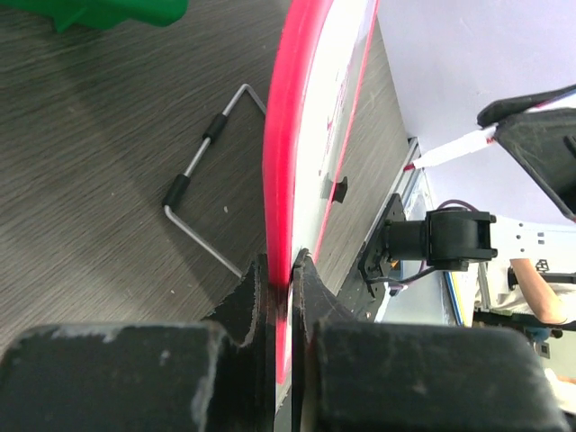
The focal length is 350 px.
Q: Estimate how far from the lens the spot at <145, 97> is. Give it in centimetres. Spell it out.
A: twenty-four centimetres
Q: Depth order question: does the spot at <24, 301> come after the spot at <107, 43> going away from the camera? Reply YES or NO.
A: NO
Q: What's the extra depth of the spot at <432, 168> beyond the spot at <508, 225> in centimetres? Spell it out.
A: thirty-two centimetres
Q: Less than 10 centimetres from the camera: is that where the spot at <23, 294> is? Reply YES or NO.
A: NO
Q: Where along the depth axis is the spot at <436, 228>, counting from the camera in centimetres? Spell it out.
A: forty-nine centimetres
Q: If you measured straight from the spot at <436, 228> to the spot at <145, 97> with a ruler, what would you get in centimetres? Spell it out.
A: forty-one centimetres
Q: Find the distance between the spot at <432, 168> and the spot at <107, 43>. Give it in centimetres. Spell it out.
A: seventy-three centimetres
